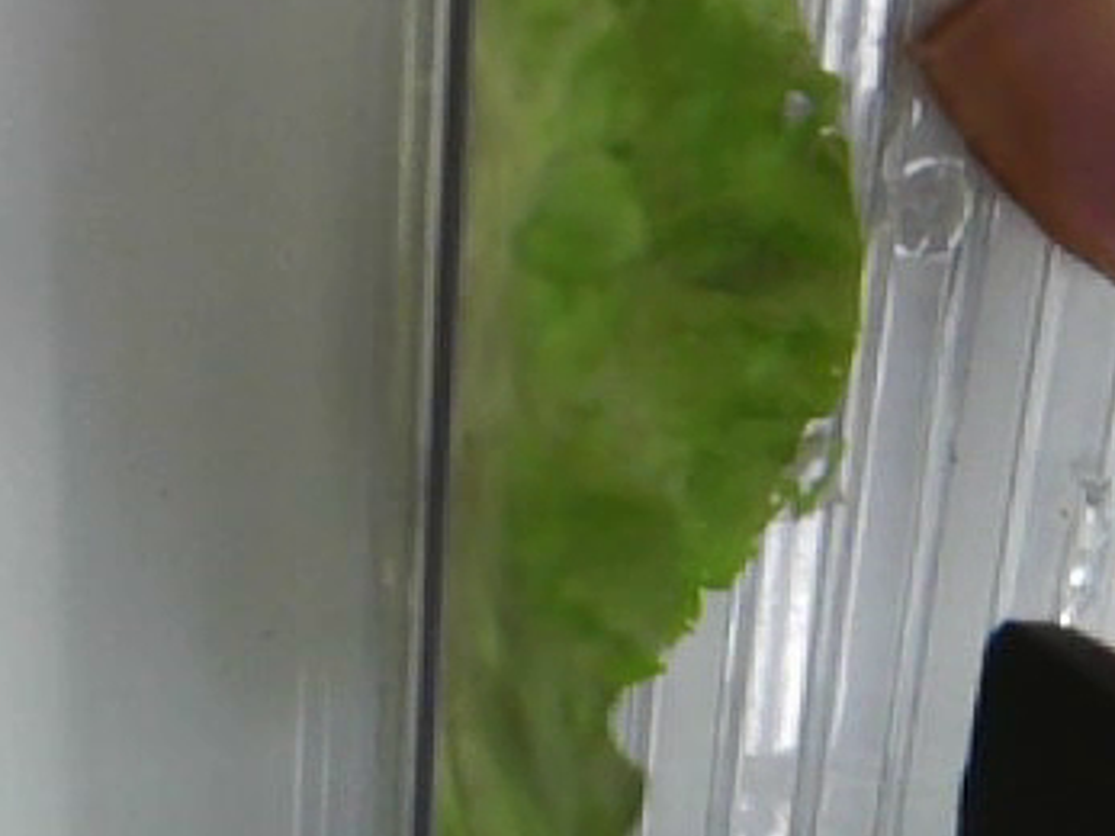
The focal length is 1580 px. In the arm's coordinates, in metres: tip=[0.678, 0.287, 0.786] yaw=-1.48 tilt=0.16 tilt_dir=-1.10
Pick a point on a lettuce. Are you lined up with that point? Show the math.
Lettuce: pixel (650, 364)
Spot straight below the gripper: (259, 468)
Error right in the picture ≈ 0.041 m
Error up in the picture ≈ 0.013 m
Picture right, in the arm's axes = (cos(yaw), sin(yaw)) = (cos(-1.48), sin(-1.48)) = (0.091, -0.996)
Picture up, in the arm's axes = (-sin(yaw), cos(yaw)) = (0.996, 0.091)
Move = error right · picture right + error up · picture up = 0.041 · (0.091, -0.996) + 0.013 · (0.996, 0.091) = (0.017, -0.040) m
Target = tip + move = (0.678, 0.287) + (0.017, -0.040) = (0.695, 0.247) m
Length of the move = √(0.017² + (-0.040)²) = 0.043 m
Lined up (within 0.02 m)? 0.043 ≥ 0.02, so no
